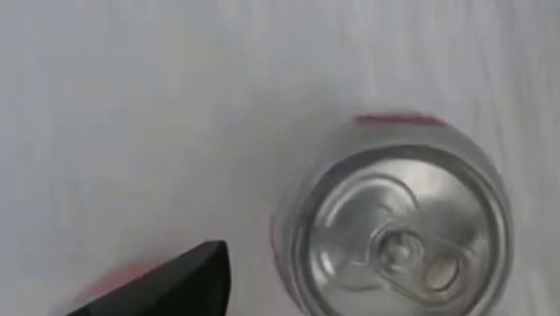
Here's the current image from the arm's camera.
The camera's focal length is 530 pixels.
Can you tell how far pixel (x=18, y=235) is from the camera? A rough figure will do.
26 cm
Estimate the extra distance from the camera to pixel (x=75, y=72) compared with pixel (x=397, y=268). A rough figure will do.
13 cm
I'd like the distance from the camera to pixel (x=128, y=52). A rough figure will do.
25 cm
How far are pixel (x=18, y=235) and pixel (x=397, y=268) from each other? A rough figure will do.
20 cm
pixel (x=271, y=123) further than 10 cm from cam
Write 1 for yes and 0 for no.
1
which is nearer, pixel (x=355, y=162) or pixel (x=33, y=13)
Pixel (x=355, y=162)
